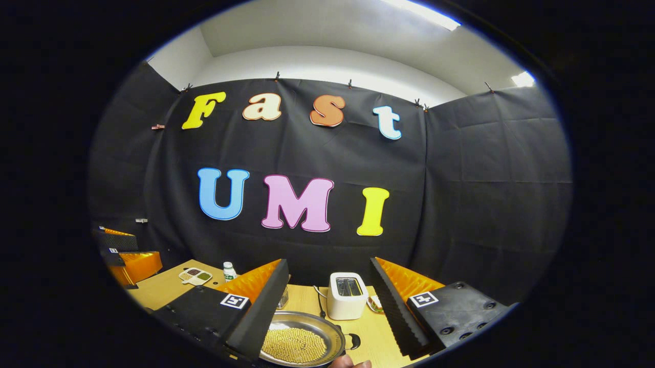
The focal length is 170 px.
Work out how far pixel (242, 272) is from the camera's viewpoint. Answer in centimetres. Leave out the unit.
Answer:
79.8
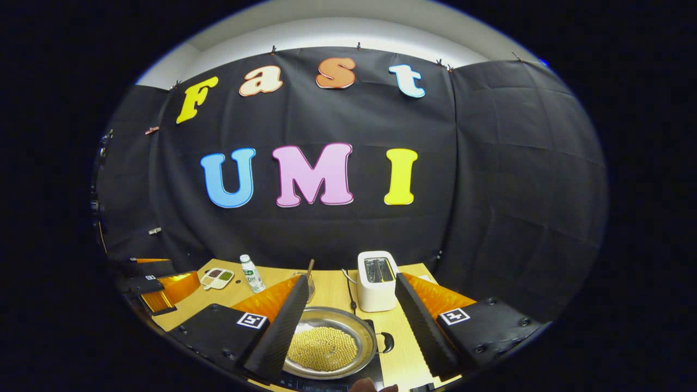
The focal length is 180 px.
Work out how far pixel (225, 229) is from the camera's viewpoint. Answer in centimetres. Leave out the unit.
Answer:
79.5
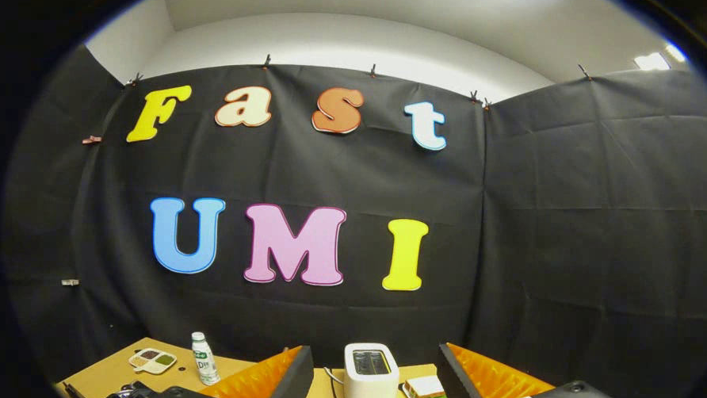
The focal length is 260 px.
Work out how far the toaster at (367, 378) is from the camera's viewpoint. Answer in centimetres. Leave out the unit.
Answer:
43.0
